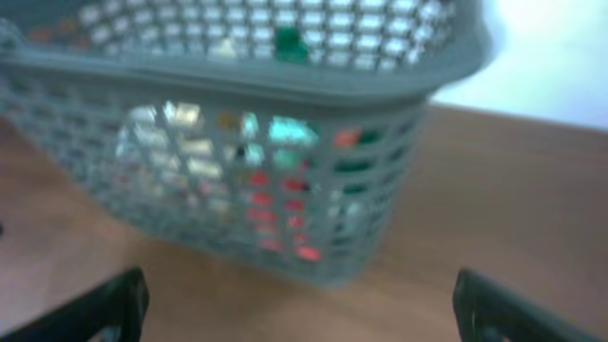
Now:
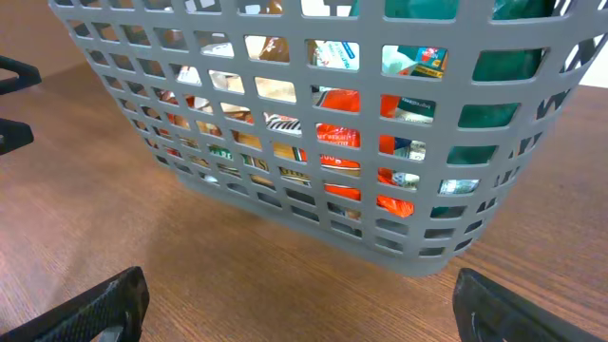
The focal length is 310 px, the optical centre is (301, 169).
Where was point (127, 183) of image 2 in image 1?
[80, 234]
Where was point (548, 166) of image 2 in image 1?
[428, 183]
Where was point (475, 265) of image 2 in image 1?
[375, 271]
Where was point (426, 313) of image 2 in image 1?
[341, 314]
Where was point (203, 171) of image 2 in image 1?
[157, 225]
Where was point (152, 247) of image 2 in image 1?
hidden
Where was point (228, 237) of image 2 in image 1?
[185, 275]
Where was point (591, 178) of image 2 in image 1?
[454, 190]
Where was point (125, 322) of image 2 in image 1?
on the gripper
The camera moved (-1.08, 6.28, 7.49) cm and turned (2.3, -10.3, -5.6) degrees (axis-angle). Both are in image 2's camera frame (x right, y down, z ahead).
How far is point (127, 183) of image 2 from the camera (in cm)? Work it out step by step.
In image 1: (80, 234)
Lens distortion: small
With the camera's turn undone = (80, 234) rotated by (-2.3, 10.3, 5.6) degrees = (149, 222)
Parallax in y = 222 - 183 = 39 px
Pixels from centre = 222 - 169 = 53 px
Depth = (focal length × move down - pixels from centre × move ahead) / parallax = (310 × 6.28 - 53 × 7.49) / 39 = (1946.8 - 396.97) / 39 = 1549.83 / 39 = 39.7 cm
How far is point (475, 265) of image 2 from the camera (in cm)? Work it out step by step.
In image 1: (375, 271)
Lens distortion: small
With the camera's turn undone = (375, 271) rotated by (-2.3, 10.3, 5.6) degrees = (427, 302)
Parallax in x = 427 - 475 = -48 px
Pixels from centre = 427 - 301 = 126 px
Depth = (focal length × move right - pixels from centre × move ahead) / parallax = (310 × (-1.08) - 126 × 7.49) / (-48) = (-334.8 - 943.74) / (-48) = -1278.54 / (-48) = 26.6 cm
